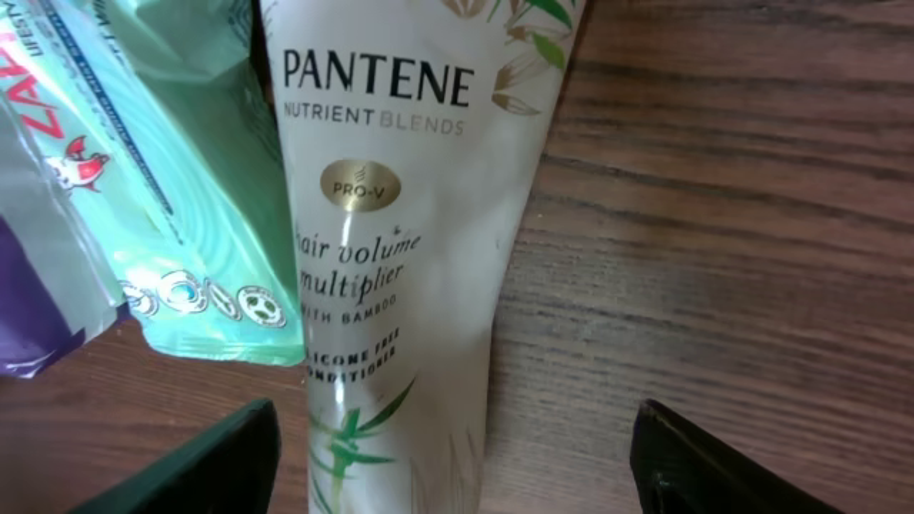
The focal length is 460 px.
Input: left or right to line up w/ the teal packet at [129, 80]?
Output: left
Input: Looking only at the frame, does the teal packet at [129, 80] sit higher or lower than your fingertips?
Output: higher
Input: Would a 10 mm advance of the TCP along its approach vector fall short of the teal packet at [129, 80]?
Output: yes
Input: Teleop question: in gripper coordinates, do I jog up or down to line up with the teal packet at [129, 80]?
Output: up
